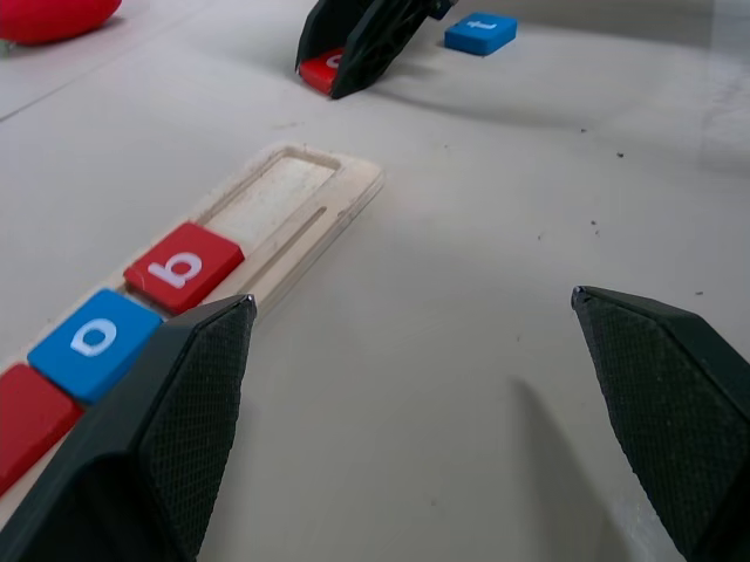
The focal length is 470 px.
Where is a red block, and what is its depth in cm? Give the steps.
Location: (183, 268)
Edge pixels: (150, 298), (216, 234)
Size in pixels = √((216 − 150)² + (298 − 234)²) = 92 px
Real size ≈ 3.1 cm
Depth = focal length × real size / size in pixels = 470 × 3.1 / 92 = 15.8 cm
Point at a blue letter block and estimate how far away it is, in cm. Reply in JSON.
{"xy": [95, 345], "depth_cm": 13.6}
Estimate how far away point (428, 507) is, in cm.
10.6
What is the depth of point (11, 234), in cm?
19.1
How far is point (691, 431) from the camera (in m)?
0.07
